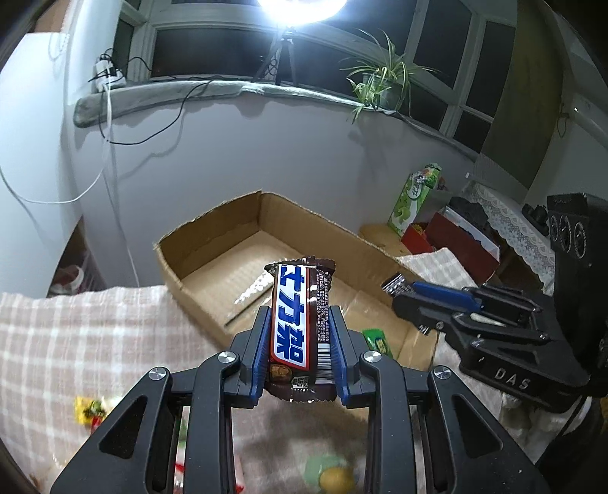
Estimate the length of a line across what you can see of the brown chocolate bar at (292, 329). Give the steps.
True size: about 2.7 cm
Edge pixels: (271, 329), (329, 329)
Size in the image = 329 - 271 = 58 px
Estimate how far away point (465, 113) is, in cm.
140.1
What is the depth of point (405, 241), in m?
0.843
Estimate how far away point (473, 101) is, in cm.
128.3
